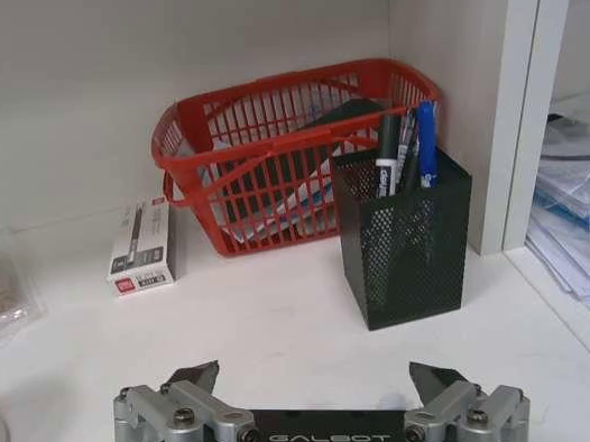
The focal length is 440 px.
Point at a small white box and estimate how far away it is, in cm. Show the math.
Pixel: (141, 246)
Edges: (113, 246), (174, 244)
Size in the image = sqrt((174 - 113)^2 + (246 - 244)^2) = 61 px
Physical size: about 6.3 cm
Depth = focal length * physical size / size in the image = 440 * 6.3 / 61 = 45.4 cm
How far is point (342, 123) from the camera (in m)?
0.341
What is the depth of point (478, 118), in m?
0.320
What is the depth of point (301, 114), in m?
0.499
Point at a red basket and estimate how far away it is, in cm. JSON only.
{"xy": [275, 145], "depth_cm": 33.5}
